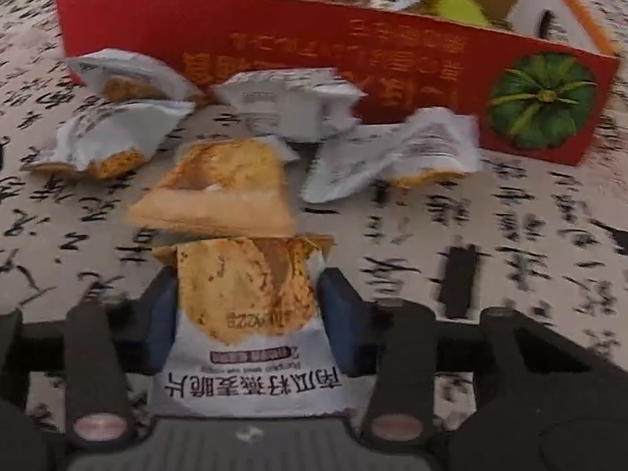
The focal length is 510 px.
Q: If a robot asked for the item further left, in the camera's view, chose wrongly, which did it take, the white packet at (289, 103) or the snack packet at (104, 140)?
A: the white packet
Q: Which side of the frame, right or left, would you cut away to lose the white packet at (289, 103) while keeping the snack packet at (104, 140)?
A: right
Q: Gust hitting the box at (538, 94) on its outward-facing side: would it move left or right in the photo?
A: left
